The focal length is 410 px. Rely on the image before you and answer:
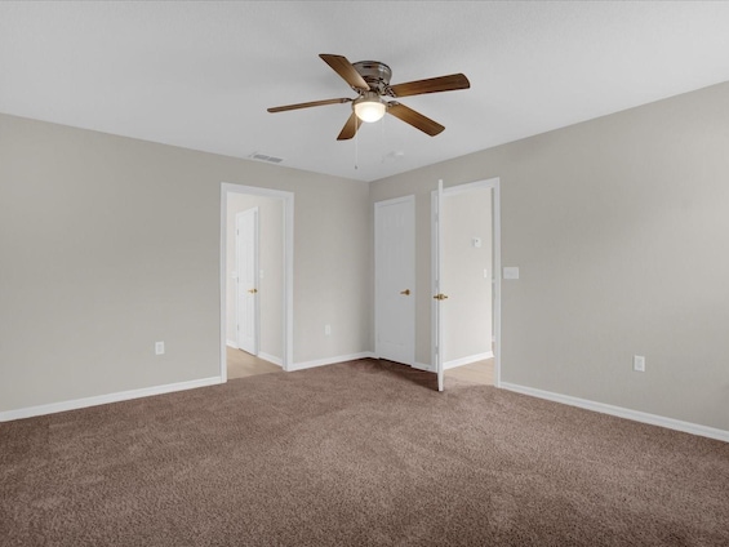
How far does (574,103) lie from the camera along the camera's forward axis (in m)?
3.12

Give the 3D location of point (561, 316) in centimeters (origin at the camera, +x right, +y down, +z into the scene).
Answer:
(182, 40, 365)

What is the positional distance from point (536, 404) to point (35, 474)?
366cm

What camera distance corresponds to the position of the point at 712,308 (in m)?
2.79

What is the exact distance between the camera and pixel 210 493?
2223mm

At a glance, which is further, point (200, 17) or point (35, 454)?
point (35, 454)

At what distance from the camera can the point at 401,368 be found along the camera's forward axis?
5069mm

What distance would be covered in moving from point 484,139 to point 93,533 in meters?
4.07

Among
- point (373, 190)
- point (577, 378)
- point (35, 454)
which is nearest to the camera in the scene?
point (35, 454)

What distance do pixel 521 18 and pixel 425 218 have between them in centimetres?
299

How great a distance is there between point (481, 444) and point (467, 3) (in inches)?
105

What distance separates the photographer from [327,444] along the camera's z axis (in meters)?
2.83

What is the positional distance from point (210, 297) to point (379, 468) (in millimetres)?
2815

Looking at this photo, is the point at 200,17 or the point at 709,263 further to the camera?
the point at 709,263

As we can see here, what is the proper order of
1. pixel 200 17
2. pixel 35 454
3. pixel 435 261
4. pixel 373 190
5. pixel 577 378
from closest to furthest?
pixel 200 17
pixel 35 454
pixel 577 378
pixel 435 261
pixel 373 190

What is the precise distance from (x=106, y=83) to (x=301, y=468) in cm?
290

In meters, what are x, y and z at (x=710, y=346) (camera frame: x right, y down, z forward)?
(2.48, 0.52, 2.80)

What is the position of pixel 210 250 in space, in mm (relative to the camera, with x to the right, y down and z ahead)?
(-1646, -244, 4466)

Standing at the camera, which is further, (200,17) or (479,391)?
(479,391)

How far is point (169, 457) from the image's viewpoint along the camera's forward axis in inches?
106

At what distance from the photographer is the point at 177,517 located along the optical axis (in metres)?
2.01

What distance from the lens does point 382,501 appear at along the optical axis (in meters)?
2.11

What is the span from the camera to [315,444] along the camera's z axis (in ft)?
9.29
